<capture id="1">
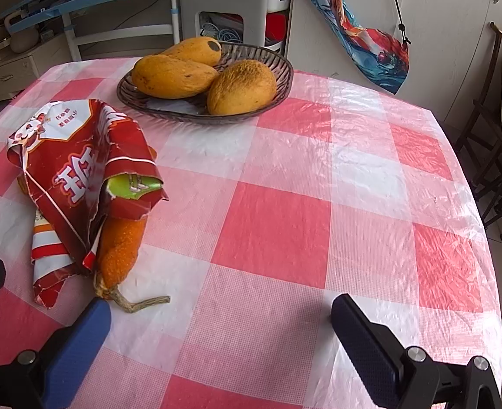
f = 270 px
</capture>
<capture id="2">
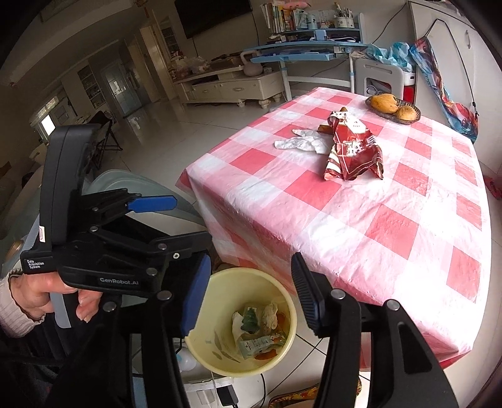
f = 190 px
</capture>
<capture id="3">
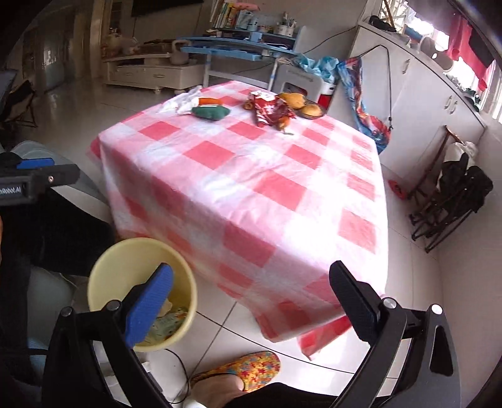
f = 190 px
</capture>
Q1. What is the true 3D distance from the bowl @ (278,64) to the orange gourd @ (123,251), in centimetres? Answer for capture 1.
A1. 21.1

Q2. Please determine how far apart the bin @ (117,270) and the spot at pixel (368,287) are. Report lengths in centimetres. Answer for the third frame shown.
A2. 43.8

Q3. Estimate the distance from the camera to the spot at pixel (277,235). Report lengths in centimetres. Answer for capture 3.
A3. 19.0

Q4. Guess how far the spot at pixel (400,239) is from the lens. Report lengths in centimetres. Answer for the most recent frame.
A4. 86.1

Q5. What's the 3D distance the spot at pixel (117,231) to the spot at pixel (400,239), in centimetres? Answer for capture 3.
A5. 128.4

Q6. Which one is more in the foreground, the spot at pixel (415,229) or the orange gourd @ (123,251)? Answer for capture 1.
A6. orange gourd @ (123,251)

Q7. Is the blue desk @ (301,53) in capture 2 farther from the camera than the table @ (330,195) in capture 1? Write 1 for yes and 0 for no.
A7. 1

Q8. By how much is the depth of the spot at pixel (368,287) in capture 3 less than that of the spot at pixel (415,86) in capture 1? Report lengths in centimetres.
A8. 82.7

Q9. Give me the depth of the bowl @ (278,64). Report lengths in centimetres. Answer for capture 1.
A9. 22.5

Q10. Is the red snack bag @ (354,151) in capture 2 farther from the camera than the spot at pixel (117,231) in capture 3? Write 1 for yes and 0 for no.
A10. 0

